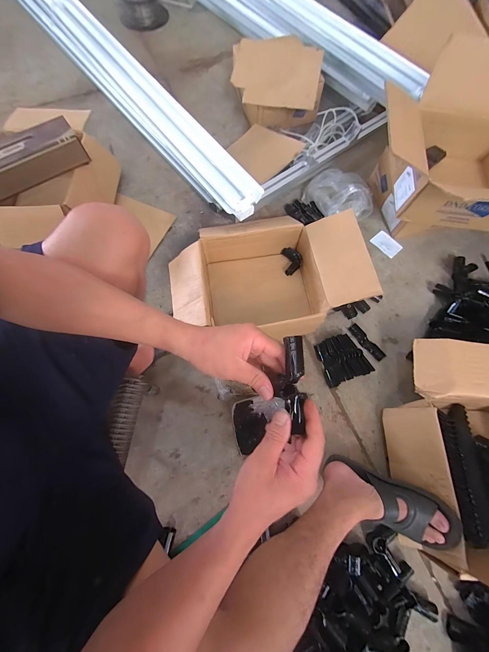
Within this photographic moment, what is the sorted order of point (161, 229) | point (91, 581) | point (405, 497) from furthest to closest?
point (161, 229), point (405, 497), point (91, 581)

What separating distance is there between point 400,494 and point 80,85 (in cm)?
191.1

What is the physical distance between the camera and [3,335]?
1.231ft

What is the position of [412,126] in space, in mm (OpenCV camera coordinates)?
(484, -575, 746)

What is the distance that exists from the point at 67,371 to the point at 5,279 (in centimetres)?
17.9

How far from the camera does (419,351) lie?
2.230ft

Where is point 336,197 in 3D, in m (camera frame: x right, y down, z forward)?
(0.289, -0.405, 0.817)

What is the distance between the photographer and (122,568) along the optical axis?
35.9cm

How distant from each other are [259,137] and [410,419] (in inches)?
42.43

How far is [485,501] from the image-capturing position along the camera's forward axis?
643mm

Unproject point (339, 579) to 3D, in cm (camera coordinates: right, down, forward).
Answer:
(20.5, 54.8, 55.9)

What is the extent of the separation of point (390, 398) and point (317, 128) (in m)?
1.015

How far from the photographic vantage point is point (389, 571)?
59.0 cm

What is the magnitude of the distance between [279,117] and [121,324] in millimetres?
1094

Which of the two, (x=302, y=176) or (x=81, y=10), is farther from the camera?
(x=81, y=10)

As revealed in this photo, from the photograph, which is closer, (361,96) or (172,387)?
(172,387)

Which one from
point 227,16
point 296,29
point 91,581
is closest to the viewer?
point 91,581

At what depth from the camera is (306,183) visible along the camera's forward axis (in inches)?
37.48

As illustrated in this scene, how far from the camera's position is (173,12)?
1335mm

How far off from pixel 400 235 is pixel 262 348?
862 mm

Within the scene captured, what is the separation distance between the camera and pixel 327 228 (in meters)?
0.724

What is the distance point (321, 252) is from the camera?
71.2 centimetres

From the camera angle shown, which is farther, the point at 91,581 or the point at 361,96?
the point at 361,96
